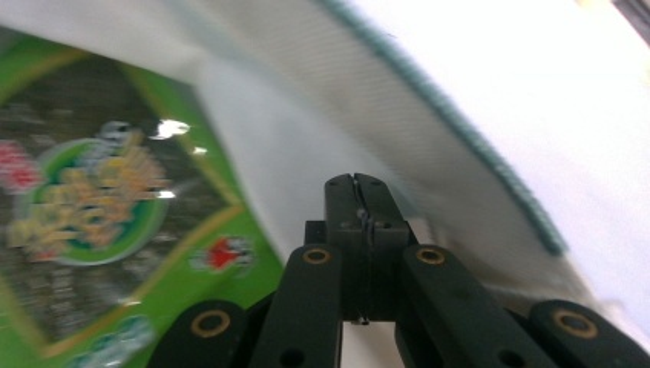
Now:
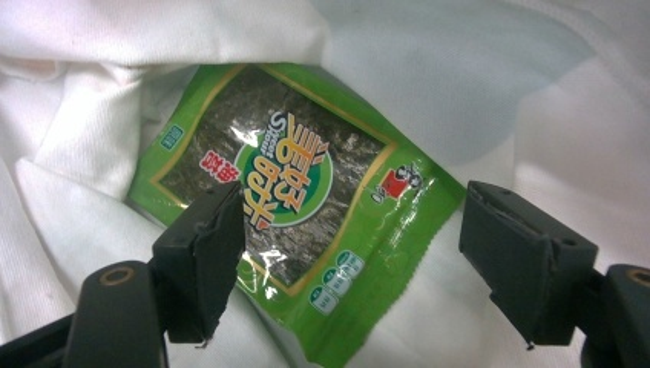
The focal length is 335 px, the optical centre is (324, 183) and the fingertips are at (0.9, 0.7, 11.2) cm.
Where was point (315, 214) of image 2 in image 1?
[119, 261]
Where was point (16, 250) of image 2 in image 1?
out of view
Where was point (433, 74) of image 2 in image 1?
[294, 155]
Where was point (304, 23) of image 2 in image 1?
[177, 38]
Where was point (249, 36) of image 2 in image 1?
[95, 24]
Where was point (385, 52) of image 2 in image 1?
[259, 109]
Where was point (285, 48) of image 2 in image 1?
[149, 55]
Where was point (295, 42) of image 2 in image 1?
[162, 53]
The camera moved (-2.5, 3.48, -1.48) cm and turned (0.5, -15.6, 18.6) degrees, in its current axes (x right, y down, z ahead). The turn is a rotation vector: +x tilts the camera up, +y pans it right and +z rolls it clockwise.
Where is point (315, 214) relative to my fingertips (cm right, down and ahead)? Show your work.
In image 1: (119, 261)
Lens distortion: small
Corrected for the turn = (119, 261) rotated by (-0.5, 15.6, -18.6) degrees = (258, 297)
Parallax in y = 297 - 214 = 83 px
Pixels from centre = 297 - 183 = 114 px
Depth = (focal length * move down - pixels from centre * move ahead) / parallax = (335 * 3.48 - 114 * (-1.48)) / 83 = (1165.8 - (-168.72)) / 83 = 1334.52 / 83 = 16.1 cm
Right of the camera = (x - centre x) * depth / focal length = (315 - 324) * 16.1 / 335 = -0.4 cm
Down from the camera = (y - centre y) * depth / focal length = (214 - 183) * 16.1 / 335 = 1.5 cm
Offset = (right, down, depth) - fingertips = (-0.4, 1.5, 16.1) - (0.9, 0.7, 11.2) = (-1.3, 0.8, 4.9) cm
If I closed now, would that point be between the fingertips? no
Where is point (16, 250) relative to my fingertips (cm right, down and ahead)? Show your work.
In image 1: out of view, so can't triangulate
Depth by eye ≈ 12.9 cm
Right of the camera = (x - centre x) * depth / focal length = (16 - 324) * 12.9 / 335 = -11.9 cm
Down from the camera = (y - centre y) * depth / focal length = (250 - 183) * 12.9 / 335 = 2.6 cm
Offset = (right, down, depth) - fingertips = (-11.9, 2.6, 12.9) - (0.9, 0.7, 11.2) = (-12.8, 1.9, 1.7) cm
If I closed now, would that point be between the fingertips? no
